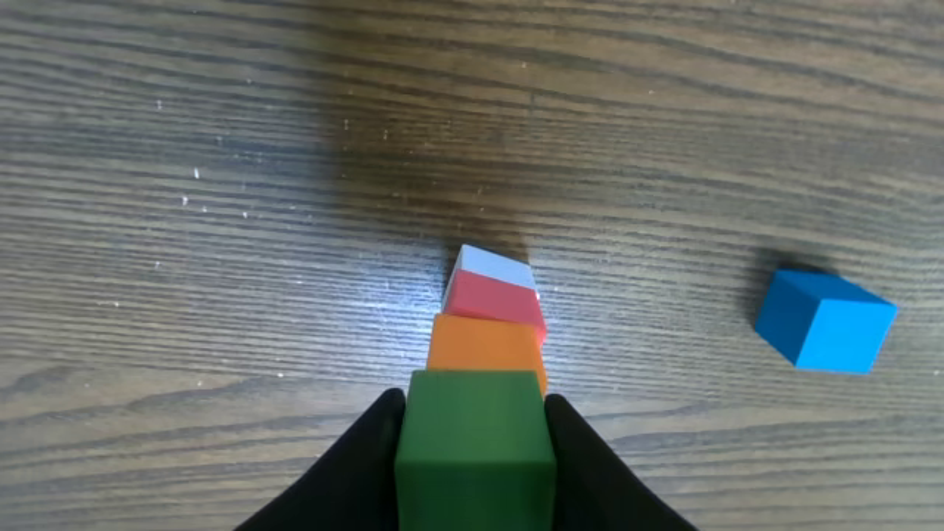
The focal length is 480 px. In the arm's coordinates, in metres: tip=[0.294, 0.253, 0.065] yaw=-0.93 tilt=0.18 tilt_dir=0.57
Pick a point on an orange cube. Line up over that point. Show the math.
Orange cube: pixel (474, 344)
Spot straight below the gripper: (471, 418)
Error right in the picture ≈ 0.000 m
Error up in the picture ≈ 0.008 m
Picture right, in the arm's axes = (cos(yaw), sin(yaw)) = (cos(-0.93), sin(-0.93)) = (0.598, -0.802)
Picture up, in the arm's axes = (-sin(yaw), cos(yaw)) = (0.802, 0.598)
Move = error right · picture right + error up · picture up = 0.000 · (0.598, -0.802) + 0.008 · (0.802, 0.598) = (0.006, 0.005) m
Goal = tip + move = (0.294, 0.253) + (0.006, 0.005) = (0.300, 0.258) m
Length of the move = √(0.006² + 0.005²) = 0.008 m
Lined up to begin with (within 0.02 m)? 0.008 < 0.02, so yes
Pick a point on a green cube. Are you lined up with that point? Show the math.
Green cube: pixel (477, 465)
Spot straight below the gripper: (471, 418)
Error right in the picture ≈ 0.000 m
Error up in the picture ≈ 0.005 m (measured parallel to the ground, though from here the point appears below the landing spot)
Picture right, in the arm's axes = (cos(yaw), sin(yaw)) = (cos(-0.93), sin(-0.93)) = (0.598, -0.802)
Picture up, in the arm's axes = (-sin(yaw), cos(yaw)) = (0.802, 0.598)
Move = error right · picture right + error up · picture up = 0.000 · (0.598, -0.802) + 0.005 · (0.802, 0.598) = (0.004, 0.003) m
Goal = tip + move = (0.294, 0.253) + (0.004, 0.003) = (0.298, 0.256) m
Length of the move = √(0.004² + 0.003²) = 0.005 m
Lined up (within 0.02 m)? 0.005 < 0.02, so yes
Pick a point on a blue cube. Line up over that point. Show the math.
Blue cube: pixel (823, 322)
Spot straight below the gripper: (471, 418)
Error right in the picture ≈ 0.114 m
Error up in the picture ≈ -0.001 m
Picture right, in the arm's axes = (cos(yaw), sin(yaw)) = (cos(-0.93), sin(-0.93)) = (0.598, -0.802)
Picture up, in the arm's axes = (-sin(yaw), cos(yaw)) = (0.802, 0.598)
Move = error right · picture right + error up · picture up = 0.114 · (0.598, -0.802) + (-0.001) · (0.802, 0.598) = (0.067, -0.092) m
Goal = tip + move = (0.294, 0.253) + (0.067, -0.092) = (0.361, 0.161) m
Length of the move = √(0.067² + (-0.092)²) = 0.114 m
Lined up to begin with (within 0.02 m)? 0.114 ≥ 0.02, so no
